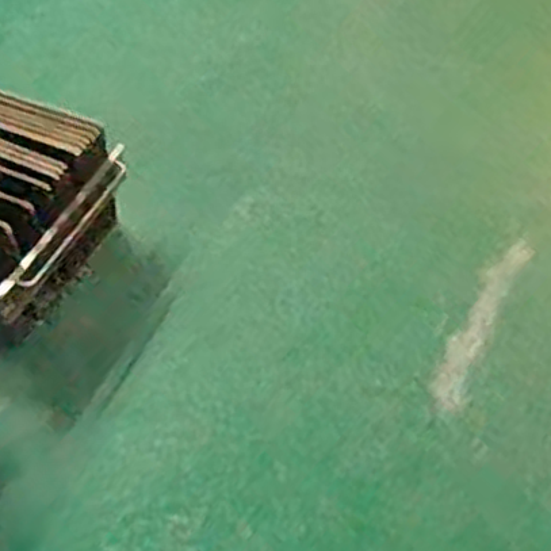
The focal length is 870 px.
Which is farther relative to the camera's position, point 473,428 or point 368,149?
point 368,149

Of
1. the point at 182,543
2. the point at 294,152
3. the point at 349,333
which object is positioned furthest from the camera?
the point at 294,152

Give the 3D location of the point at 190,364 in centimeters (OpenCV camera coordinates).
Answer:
(-16.3, 16.7, 170.5)

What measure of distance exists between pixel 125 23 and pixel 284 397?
1270 mm

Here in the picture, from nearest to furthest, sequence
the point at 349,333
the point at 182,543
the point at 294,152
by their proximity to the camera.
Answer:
the point at 182,543
the point at 349,333
the point at 294,152

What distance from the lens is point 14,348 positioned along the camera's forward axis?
172.0 cm

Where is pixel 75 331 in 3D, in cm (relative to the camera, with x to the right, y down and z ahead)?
(-39.5, 10.6, 174.6)

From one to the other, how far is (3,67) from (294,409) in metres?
1.342

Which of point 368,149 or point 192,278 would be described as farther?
point 368,149

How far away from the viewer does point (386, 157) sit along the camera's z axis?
2318 millimetres

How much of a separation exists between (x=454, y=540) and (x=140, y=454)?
0.565 meters

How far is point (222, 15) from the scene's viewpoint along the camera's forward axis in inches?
97.08

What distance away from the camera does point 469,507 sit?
5.141 feet

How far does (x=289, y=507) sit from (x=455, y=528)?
28.4 centimetres

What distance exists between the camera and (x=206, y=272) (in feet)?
5.969

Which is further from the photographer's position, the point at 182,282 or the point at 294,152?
the point at 294,152

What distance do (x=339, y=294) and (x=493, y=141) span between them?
85.4cm

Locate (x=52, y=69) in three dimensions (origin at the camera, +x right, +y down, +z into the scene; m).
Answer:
(-0.615, -0.566, 2.342)

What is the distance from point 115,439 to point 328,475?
1.285ft

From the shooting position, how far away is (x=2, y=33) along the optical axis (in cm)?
240.9

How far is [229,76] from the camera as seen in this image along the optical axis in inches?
91.02

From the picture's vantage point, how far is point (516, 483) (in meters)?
1.592

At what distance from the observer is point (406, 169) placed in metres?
2.278
